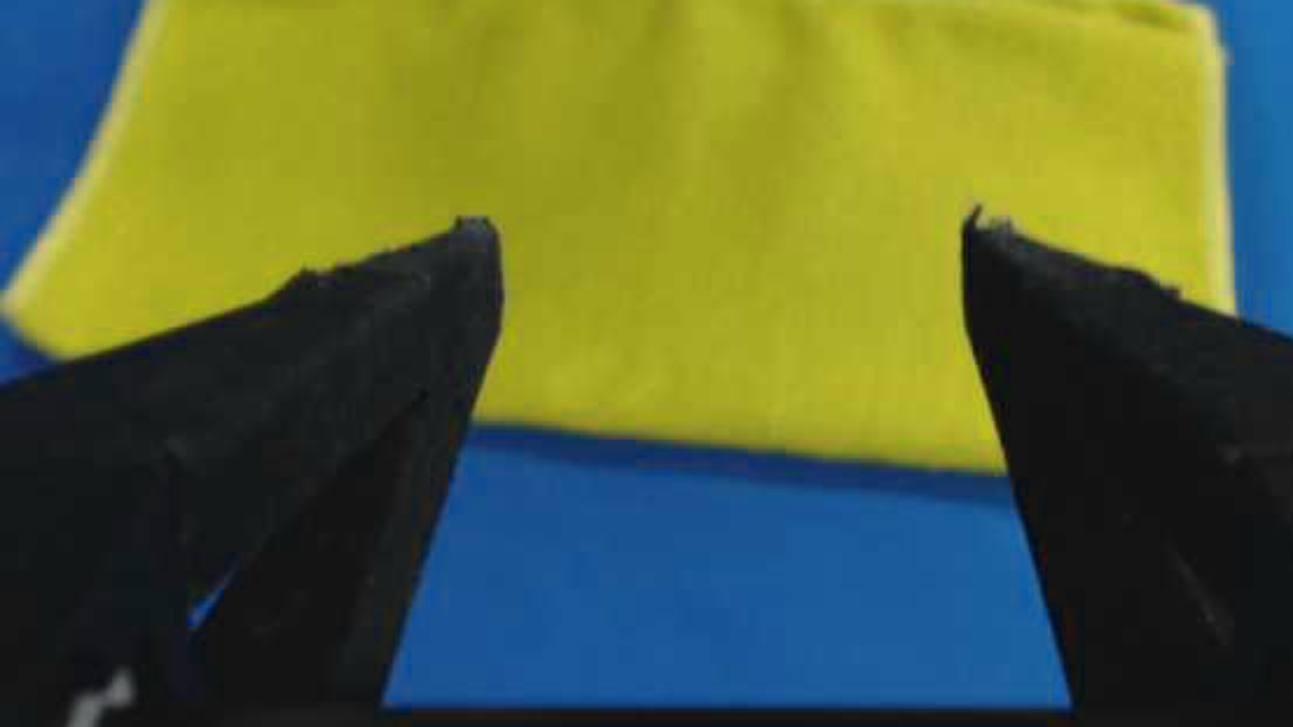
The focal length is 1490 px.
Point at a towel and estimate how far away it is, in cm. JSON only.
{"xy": [681, 192], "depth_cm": 36.6}
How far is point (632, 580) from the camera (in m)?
0.327
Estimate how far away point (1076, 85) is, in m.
0.379
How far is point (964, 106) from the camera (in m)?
0.376
